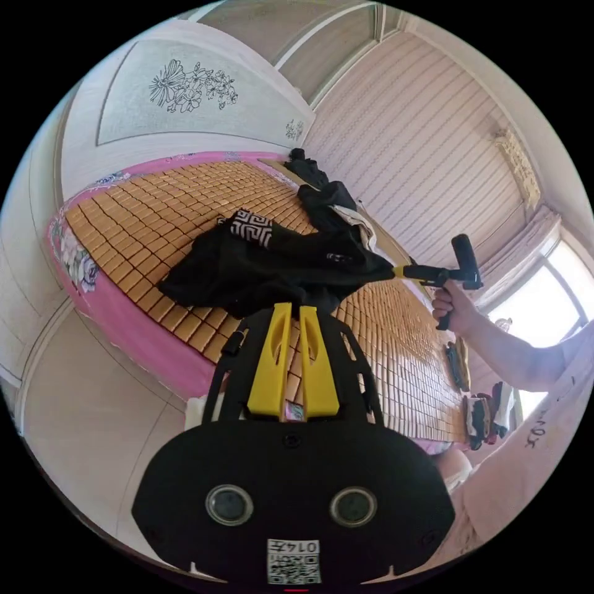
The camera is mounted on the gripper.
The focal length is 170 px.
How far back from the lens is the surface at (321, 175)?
1304mm.

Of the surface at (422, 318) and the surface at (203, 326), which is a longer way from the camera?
The surface at (422, 318).

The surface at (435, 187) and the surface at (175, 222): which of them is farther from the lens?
The surface at (435, 187).

